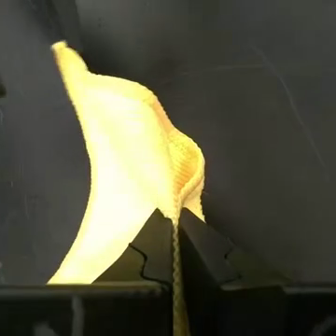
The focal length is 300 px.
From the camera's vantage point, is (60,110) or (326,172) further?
(60,110)

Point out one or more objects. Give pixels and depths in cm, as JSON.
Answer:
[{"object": "towel", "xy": [176, 202], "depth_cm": 10.9}]

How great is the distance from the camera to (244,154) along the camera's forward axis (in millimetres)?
207

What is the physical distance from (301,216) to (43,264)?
17.5 cm

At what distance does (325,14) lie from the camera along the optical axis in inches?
8.76

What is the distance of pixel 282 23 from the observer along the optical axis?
22.5 cm

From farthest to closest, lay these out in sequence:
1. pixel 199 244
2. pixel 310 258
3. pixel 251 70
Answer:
pixel 251 70, pixel 310 258, pixel 199 244

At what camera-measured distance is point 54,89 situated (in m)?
0.237

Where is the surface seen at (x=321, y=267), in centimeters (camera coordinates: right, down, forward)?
(9.1, 5.9, 18.6)

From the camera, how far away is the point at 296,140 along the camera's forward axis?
8.06 inches

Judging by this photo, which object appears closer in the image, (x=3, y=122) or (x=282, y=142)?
(x=282, y=142)

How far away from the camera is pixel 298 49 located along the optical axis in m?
0.219

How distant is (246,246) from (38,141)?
0.553ft

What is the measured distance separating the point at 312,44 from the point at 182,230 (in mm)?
194

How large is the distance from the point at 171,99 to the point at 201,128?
32 millimetres

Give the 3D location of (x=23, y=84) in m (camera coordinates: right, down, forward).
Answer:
(-0.120, -0.069, 0.241)

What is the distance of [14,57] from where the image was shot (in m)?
0.248

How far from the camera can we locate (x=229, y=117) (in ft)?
0.701
